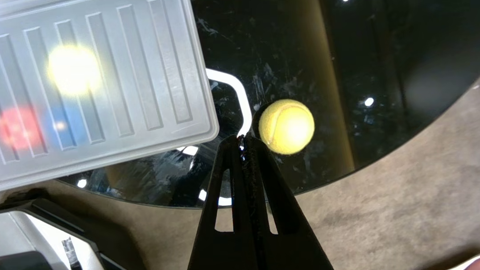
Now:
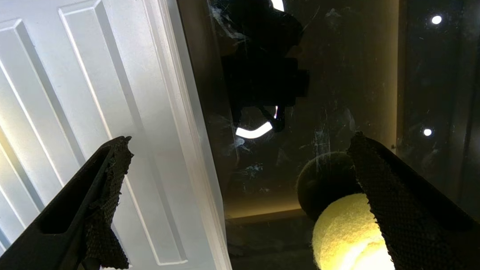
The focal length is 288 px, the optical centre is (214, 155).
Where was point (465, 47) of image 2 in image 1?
[310, 30]
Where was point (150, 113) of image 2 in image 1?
[179, 45]
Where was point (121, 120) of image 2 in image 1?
[167, 49]
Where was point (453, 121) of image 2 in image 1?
[318, 64]
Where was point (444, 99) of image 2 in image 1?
[310, 53]
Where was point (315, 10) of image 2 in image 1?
[244, 18]
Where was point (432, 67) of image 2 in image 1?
[299, 39]
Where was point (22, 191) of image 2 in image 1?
[116, 90]
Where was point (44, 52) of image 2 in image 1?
[138, 22]
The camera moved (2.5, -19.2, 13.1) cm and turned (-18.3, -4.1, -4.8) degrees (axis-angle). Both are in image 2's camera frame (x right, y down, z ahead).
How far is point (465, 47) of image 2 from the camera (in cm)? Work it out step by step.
In image 1: (310, 30)
Lens distortion: small
Without the rotation = (310, 30) rotated by (18.3, 4.1, 4.8) degrees = (376, -96)
Shift in y = -96 - 47 = -143 px
Pixels from centre = -96 - 155 = -251 px
Depth = (focal length · move down - pixels from centre · move ahead) / shift = (288 · (-19.2) - (-251) · 13.1) / (-143) = (-5529.6 - (-3288.1)) / (-143) = -2241.5 / (-143) = 15.7 cm
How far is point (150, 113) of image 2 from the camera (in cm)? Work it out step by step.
In image 1: (179, 45)
Lens distortion: small
Without the rotation = (179, 45) rotated by (18.3, 4.1, 4.8) degrees = (210, -81)
Shift in y = -81 - 113 = -194 px
Pixels from centre = -81 - 155 = -236 px
Depth = (focal length · move down - pixels from centre · move ahead) / shift = (288 · (-19.2) - (-236) · 13.1) / (-194) = (-5529.6 - (-3091.6)) / (-194) = -2438 / (-194) = 12.6 cm
